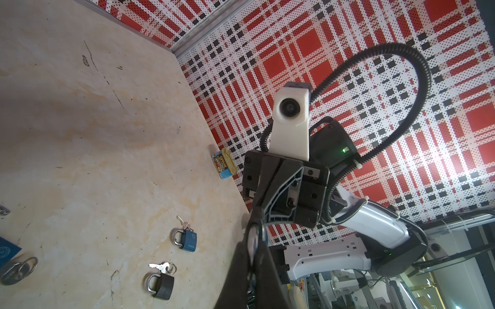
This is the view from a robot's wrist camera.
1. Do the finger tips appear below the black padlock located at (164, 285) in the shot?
no
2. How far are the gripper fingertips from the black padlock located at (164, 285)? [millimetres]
299
